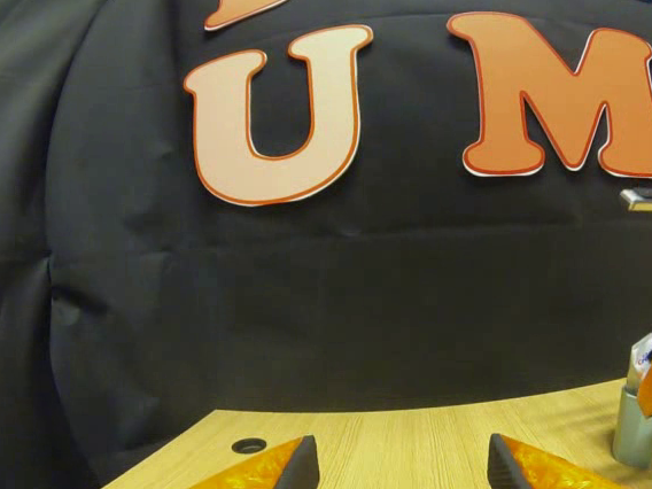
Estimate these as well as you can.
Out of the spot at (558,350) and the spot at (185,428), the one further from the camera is the spot at (185,428).
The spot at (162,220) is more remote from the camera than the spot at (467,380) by 4 inches.
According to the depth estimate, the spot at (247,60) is 22 inches from the camera.
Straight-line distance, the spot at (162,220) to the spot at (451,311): 21 inches.
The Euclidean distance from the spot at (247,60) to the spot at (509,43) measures 17 inches.
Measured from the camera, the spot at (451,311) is 21 inches away.
